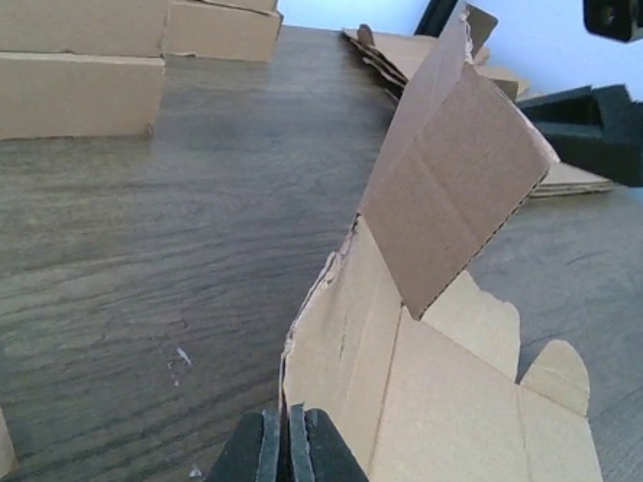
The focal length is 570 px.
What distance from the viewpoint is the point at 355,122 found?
585mm

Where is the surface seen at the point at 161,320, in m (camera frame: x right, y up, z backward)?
(-0.088, -0.044, -0.306)

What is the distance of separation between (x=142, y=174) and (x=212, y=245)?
8.0cm

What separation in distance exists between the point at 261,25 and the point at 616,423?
47.4 cm

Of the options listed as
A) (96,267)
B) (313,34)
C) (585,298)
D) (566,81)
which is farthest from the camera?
(566,81)

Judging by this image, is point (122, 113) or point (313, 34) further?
point (313, 34)

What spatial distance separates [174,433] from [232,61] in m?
0.434

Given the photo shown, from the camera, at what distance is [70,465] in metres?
0.231

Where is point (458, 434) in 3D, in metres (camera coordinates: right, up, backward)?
(0.073, -0.104, -0.309)

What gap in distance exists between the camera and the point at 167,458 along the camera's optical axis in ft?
0.819

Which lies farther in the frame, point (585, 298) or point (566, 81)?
point (566, 81)

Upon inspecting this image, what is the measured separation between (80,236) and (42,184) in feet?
0.171

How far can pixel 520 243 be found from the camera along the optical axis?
0.516m

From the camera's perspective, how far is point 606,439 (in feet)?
1.202

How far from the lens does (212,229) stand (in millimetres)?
378

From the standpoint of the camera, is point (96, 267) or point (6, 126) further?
point (6, 126)

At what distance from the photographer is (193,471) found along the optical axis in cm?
25.0

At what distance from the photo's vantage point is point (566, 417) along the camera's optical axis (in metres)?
0.353

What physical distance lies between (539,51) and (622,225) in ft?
1.048

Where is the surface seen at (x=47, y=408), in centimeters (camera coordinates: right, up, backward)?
(-12.3, -7.5, -24.5)

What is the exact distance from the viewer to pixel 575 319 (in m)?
0.458

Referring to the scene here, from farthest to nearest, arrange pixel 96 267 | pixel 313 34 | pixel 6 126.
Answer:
pixel 313 34, pixel 6 126, pixel 96 267

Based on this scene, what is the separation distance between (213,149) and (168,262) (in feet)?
0.461
